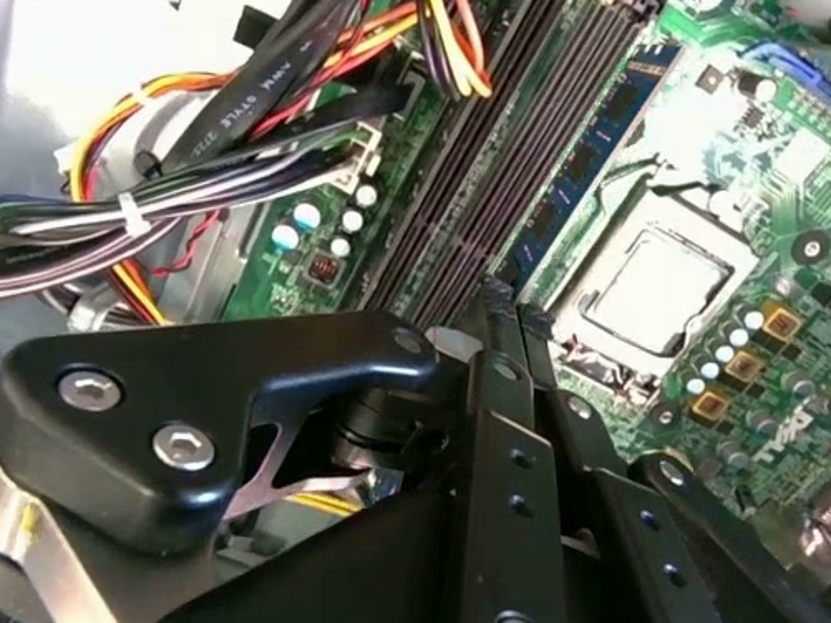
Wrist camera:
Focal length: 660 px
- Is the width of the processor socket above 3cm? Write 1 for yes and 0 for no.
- 1
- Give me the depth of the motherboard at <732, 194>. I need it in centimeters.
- 19.8cm
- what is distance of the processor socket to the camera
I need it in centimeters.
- 20.5cm
